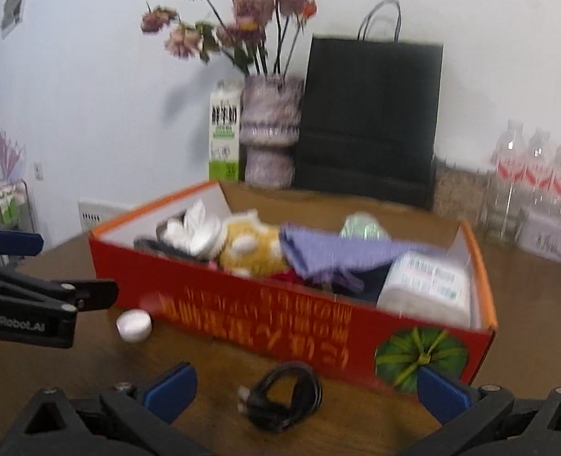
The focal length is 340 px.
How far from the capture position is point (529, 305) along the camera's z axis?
0.32 meters

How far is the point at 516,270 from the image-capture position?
0.41 meters

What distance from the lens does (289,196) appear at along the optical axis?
1.431 ft

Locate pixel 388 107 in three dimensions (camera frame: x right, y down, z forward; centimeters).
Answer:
(18.5, -22.1, 56.2)

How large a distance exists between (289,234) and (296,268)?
35 millimetres

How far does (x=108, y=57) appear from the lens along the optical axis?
0.96 m

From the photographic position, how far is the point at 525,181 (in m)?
0.52

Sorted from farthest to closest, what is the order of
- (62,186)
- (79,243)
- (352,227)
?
(62,186)
(79,243)
(352,227)

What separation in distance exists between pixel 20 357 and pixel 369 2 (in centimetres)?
82.0

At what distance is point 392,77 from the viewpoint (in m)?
0.54

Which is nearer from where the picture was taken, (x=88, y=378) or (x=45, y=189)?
(x=88, y=378)

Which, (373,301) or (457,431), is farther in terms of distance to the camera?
(373,301)

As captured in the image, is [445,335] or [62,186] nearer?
[445,335]

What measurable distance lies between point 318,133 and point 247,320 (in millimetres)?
486

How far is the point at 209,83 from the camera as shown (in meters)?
0.83

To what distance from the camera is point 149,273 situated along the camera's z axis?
0.25 meters

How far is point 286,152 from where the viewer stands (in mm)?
699

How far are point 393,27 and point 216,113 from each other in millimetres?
425

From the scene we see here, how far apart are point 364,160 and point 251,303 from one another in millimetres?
461

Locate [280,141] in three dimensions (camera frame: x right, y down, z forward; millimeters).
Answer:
(-1, -176, 673)

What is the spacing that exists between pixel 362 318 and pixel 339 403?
0.06 metres

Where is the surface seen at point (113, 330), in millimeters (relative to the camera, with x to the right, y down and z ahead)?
(-149, 84, 265)

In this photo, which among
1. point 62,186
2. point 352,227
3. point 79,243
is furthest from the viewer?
point 62,186
